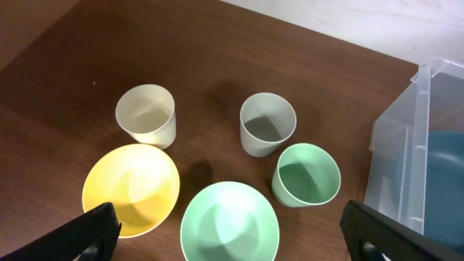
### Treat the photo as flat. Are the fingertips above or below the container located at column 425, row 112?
below

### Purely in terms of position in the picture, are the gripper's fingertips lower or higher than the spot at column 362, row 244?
higher

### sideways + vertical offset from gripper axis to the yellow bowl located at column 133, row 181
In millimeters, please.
left: 147 / down: 148

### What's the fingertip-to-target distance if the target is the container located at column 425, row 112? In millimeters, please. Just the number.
275

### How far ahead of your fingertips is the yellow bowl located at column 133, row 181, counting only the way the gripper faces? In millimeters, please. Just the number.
208

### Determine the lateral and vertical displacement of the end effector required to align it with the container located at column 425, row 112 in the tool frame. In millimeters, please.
right: 215 / down: 22

